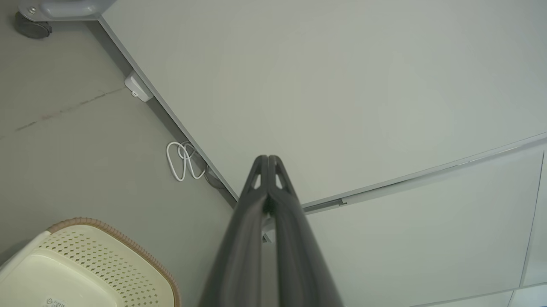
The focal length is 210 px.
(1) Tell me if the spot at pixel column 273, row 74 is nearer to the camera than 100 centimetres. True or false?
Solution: True.
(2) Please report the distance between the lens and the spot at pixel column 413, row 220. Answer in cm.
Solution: 93.7 centimetres.
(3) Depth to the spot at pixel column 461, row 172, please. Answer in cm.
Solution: 78.2 centimetres.
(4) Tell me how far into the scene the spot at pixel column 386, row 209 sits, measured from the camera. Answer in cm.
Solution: 91.2 centimetres.
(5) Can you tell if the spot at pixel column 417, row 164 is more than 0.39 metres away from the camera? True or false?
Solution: True.
